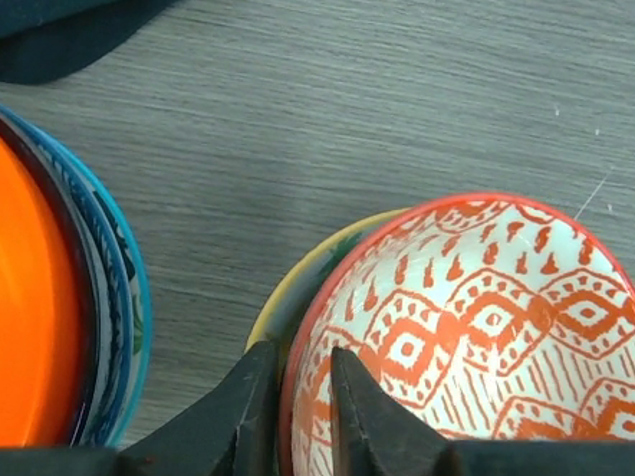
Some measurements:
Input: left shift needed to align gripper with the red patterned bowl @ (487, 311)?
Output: nope
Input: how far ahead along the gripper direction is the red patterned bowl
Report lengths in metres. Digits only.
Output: 0.02
